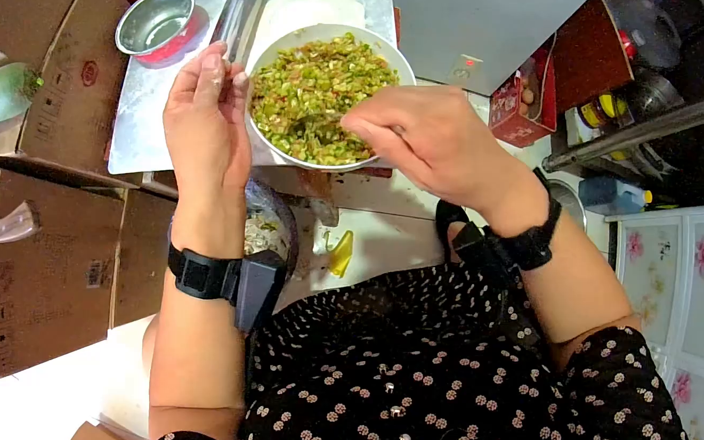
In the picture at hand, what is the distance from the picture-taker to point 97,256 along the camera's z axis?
445 millimetres

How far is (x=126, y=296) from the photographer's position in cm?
52.8

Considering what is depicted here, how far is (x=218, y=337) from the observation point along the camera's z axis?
0.839 ft

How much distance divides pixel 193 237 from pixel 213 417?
0.159 m

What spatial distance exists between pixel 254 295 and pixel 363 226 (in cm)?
61.3

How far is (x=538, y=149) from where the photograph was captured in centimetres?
90.4

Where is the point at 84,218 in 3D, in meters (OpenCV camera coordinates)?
(-0.440, -0.017, 0.415)

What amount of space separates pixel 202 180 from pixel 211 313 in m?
0.114

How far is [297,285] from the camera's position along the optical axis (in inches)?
29.79

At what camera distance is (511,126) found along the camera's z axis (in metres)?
0.748

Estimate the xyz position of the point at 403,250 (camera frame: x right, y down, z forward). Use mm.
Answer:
(139, 81, 879)

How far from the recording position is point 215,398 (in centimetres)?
24.1

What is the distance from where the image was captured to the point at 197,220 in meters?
0.238

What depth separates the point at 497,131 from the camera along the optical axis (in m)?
0.826

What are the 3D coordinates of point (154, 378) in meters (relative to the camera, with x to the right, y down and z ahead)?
(-0.183, 0.145, 0.241)

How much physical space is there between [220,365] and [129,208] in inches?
17.39
